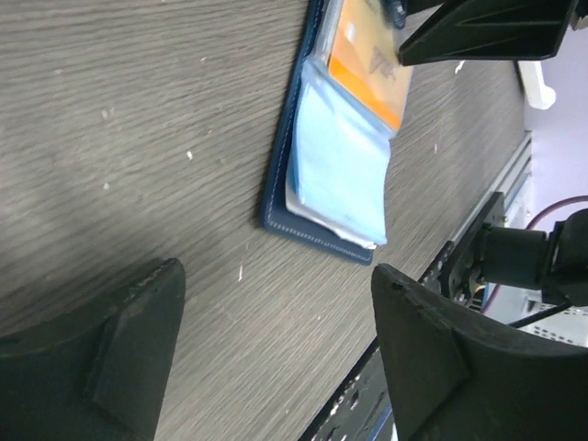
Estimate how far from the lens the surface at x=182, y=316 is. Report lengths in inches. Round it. Somewhere near 6 inches.
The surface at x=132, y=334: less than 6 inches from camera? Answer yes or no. Yes.
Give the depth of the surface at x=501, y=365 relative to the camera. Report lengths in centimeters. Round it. Approximately 6 centimeters.
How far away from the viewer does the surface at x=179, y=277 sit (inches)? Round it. About 6 inches from the camera.
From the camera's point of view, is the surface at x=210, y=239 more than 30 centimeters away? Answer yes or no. No.
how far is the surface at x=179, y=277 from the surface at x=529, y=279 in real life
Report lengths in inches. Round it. Roughly 15 inches.
